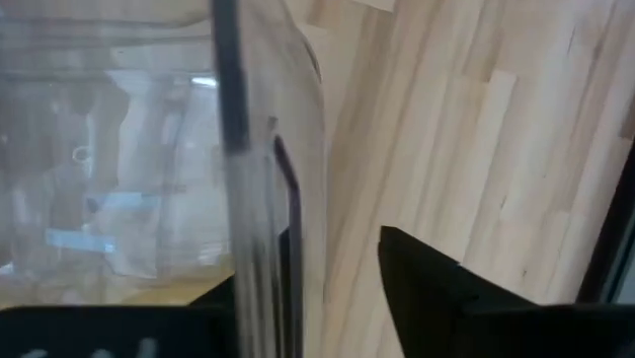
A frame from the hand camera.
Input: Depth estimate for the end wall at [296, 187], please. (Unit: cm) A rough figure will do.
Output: 27 centimeters
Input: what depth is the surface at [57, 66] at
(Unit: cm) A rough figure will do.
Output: 23 centimeters
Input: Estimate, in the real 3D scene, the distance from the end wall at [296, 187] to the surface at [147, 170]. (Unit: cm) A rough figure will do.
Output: 12 centimeters
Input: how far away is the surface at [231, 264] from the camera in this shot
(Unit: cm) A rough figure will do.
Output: 27 centimeters
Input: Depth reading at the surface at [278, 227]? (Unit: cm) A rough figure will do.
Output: 27 centimeters
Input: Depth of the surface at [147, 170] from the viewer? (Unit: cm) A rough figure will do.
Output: 25 centimeters
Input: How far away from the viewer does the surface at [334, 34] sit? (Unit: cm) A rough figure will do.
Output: 26 centimeters
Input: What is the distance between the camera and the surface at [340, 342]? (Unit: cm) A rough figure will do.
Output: 30 centimeters
